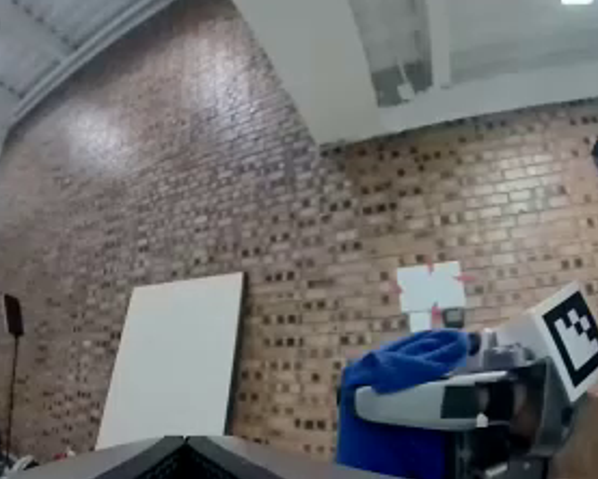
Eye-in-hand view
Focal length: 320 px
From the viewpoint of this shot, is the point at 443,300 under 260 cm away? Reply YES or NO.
YES.
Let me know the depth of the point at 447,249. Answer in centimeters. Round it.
168
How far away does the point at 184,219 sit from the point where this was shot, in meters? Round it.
2.24
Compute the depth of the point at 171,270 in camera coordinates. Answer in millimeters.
2119
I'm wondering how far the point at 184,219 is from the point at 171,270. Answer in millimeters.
394
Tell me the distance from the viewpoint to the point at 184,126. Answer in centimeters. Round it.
259
